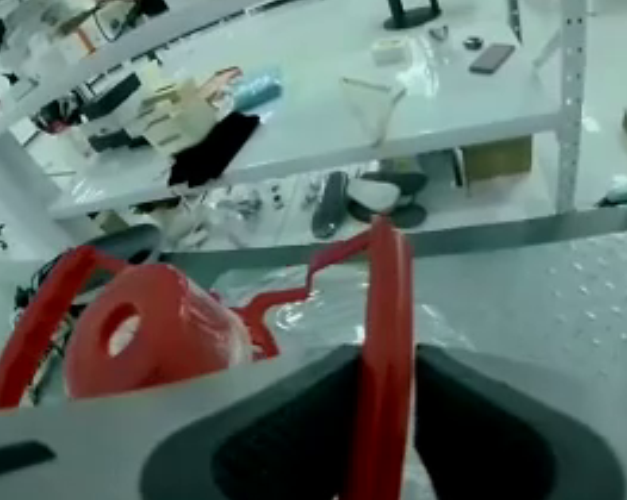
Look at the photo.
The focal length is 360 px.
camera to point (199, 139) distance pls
Somewhere near 1.069 meters.
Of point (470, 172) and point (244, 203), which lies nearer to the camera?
Point (470, 172) is closer.
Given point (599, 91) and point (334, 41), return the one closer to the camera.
Point (599, 91) is closer.
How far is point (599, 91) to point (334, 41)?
My estimate is 2.366 meters.
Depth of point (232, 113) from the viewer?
1.144 meters or so.
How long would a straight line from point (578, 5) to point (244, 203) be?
Best guess: 1.296 meters.
